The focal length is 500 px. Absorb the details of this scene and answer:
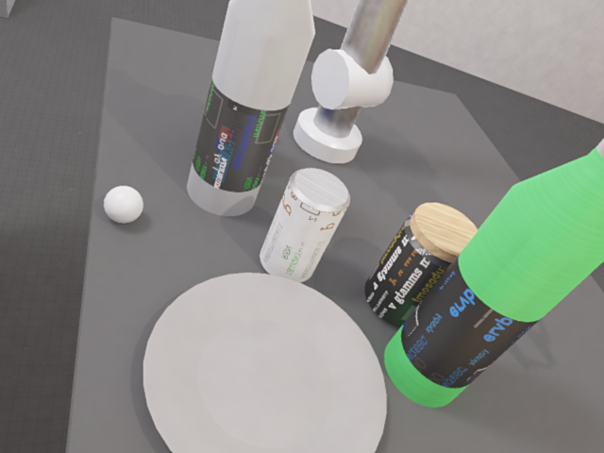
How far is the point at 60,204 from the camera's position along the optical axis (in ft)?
4.359

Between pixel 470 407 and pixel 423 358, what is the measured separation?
104 mm

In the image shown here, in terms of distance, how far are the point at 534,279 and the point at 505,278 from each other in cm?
2.2

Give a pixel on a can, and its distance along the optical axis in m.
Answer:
(304,224), 0.508 m

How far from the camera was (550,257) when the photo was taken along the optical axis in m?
0.370

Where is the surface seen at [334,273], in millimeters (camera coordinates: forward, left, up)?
(609, -39, -57)

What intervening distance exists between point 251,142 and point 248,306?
0.573 feet

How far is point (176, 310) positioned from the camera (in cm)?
47.7

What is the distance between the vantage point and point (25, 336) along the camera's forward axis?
105.1cm

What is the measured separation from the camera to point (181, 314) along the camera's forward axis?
47.9 centimetres

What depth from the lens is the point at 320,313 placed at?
0.538 m

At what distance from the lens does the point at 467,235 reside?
523 millimetres

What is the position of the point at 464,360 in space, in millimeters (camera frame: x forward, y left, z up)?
(458, -149, -122)

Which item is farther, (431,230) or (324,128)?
(324,128)

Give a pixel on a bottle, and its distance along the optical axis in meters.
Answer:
(513, 271), 0.391 meters

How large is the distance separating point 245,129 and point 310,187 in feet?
0.314

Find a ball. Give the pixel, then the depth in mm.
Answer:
[123,204], 530 mm

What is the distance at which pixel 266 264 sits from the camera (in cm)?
56.6
